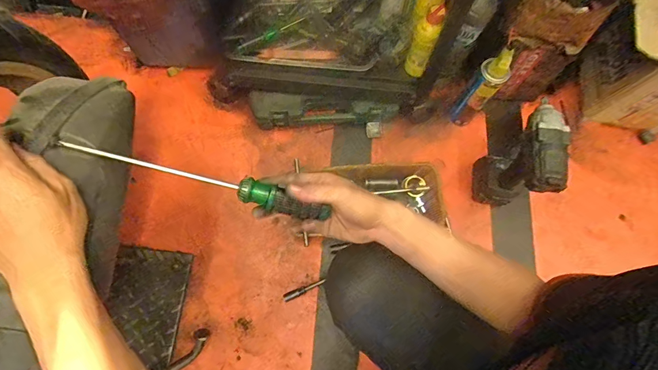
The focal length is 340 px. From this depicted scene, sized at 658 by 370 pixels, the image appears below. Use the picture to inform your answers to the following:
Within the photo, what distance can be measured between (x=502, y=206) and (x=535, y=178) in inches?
8.21

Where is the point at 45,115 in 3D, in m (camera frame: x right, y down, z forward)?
(-0.295, -0.072, 0.354)

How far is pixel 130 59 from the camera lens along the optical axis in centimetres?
91.7

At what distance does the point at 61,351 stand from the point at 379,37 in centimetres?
76.5

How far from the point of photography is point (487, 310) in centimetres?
40.5

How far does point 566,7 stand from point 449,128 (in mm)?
338

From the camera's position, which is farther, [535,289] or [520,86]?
[520,86]

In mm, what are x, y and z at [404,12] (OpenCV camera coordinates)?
(174, -396, 783)

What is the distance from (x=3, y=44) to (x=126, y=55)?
508 millimetres

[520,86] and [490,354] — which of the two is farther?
[520,86]

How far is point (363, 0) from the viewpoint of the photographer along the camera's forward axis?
0.801 m

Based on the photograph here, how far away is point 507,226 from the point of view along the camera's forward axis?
2.707 feet

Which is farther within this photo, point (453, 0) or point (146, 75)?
point (146, 75)

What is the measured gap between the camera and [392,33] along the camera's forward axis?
76.5cm

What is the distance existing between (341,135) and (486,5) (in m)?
0.432

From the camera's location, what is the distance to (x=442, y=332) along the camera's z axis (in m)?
0.440

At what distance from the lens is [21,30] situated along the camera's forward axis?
1.597ft

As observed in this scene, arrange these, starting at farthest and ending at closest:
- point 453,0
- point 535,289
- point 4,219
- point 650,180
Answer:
point 650,180, point 453,0, point 535,289, point 4,219

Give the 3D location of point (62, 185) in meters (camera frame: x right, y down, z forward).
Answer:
(-0.240, 0.000, 0.306)

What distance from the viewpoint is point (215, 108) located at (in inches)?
34.94

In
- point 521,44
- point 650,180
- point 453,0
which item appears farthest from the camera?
point 650,180

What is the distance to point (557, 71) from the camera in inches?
31.92

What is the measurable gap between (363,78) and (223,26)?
1.089 ft
